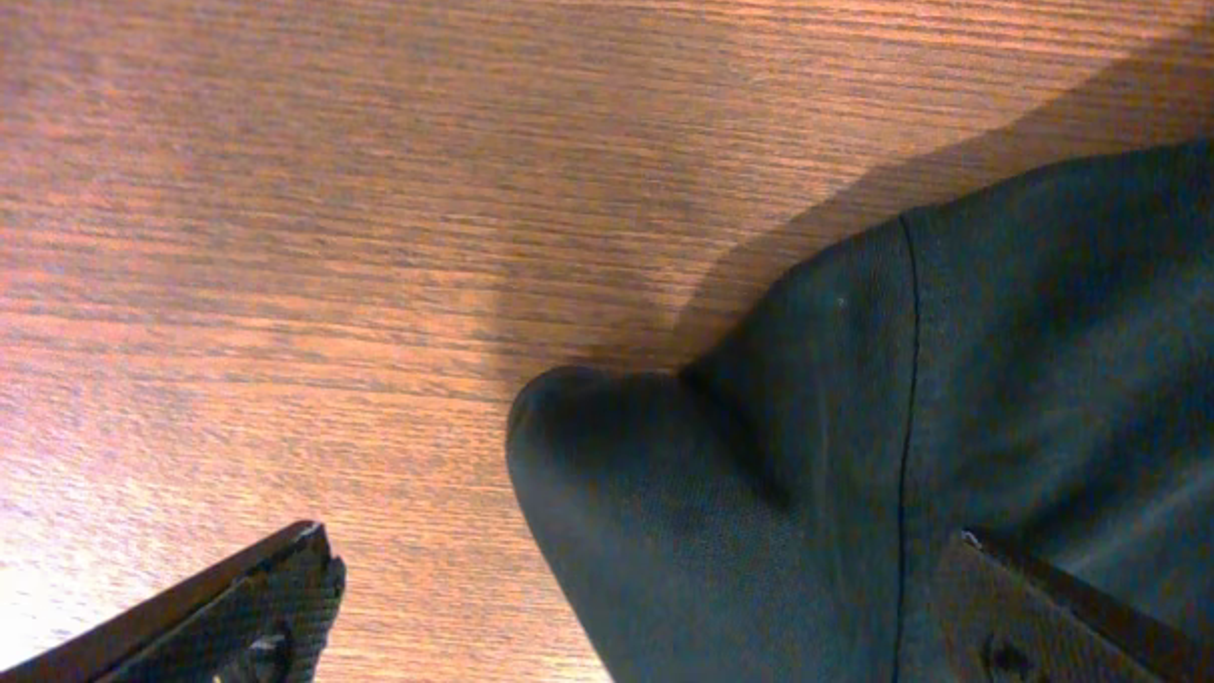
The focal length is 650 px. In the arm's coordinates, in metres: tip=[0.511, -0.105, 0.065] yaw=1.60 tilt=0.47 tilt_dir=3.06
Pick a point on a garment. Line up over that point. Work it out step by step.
Garment: pixel (1004, 371)
Where the gripper would land: (622, 485)
Gap right in the picture ~ 0.099 m
Gap up in the picture ~ 0.025 m
Picture right, in the arm's axes = (cos(yaw), sin(yaw)) = (cos(1.60), sin(1.60)) = (-0.029, 1.000)
Picture up, in the arm's axes = (-sin(yaw), cos(yaw)) = (-1.000, -0.029)
Move = gap right * picture right + gap up * picture up = 0.099 * (-0.029, 1.000) + 0.025 * (-1.000, -0.029) = (-0.028, 0.098) m
Goal = tip + move = (0.511, -0.105) + (-0.028, 0.098) = (0.483, -0.007) m
Distance to move = sqrt((-0.028)**2 + 0.098**2) = 0.102 m
Already lined up (within 0.02 m)? 0.102 >= 0.02, so no
